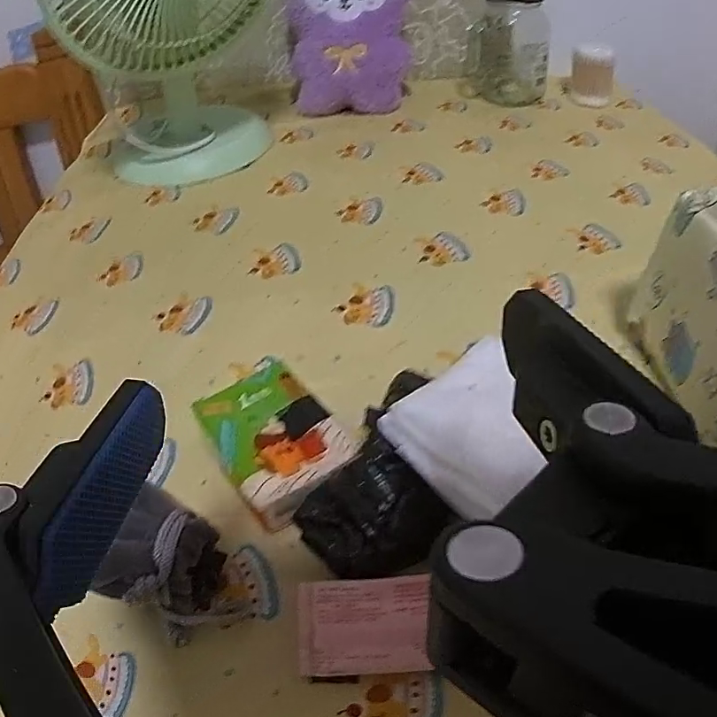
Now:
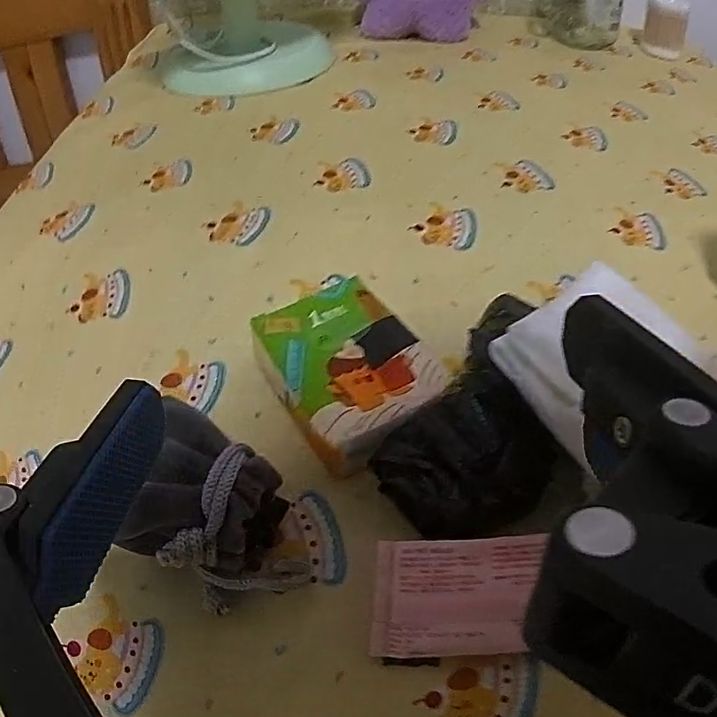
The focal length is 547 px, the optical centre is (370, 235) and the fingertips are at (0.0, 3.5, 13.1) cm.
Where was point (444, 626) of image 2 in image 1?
[357, 650]
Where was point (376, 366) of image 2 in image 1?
[295, 438]
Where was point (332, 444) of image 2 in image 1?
[258, 506]
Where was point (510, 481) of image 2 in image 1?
[404, 532]
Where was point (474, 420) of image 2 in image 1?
[372, 483]
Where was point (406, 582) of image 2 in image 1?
[323, 614]
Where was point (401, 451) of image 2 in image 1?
[316, 510]
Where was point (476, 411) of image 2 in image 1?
[374, 475]
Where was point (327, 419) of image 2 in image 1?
[254, 485]
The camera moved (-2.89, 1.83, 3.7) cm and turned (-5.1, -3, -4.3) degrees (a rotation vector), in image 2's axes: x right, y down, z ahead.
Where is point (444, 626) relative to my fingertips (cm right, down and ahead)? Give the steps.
In image 1: (357, 650)
Lens distortion: too large to triangulate
Estimated depth ≈ 13.0 cm
Right of the camera ≈ 2.2 cm
Down from the camera ≈ 11.5 cm
Offset = (right, down, depth) - fingertips = (2.2, 11.5, 13.0) - (0.0, 3.5, 13.1) = (2.2, 8.0, -0.1) cm
Would the fingertips close on that exact spot? no
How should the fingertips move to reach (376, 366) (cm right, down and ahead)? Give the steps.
In image 1: (295, 438)
Lens distortion: too large to triangulate
Estimated depth ≈ 19.7 cm
Right of the camera = (x - centre x) × depth / focal length = (376 - 370) × 19.7 / 547 = 0.2 cm
Down from the camera = (y - centre y) × depth / focal length = (366 - 235) × 19.7 / 547 = 4.7 cm
Offset = (right, down, depth) - fingertips = (0.2, 4.7, 19.7) - (0.0, 3.5, 13.1) = (0.2, 1.2, 6.6) cm
Would the fingertips close on that exact spot? no
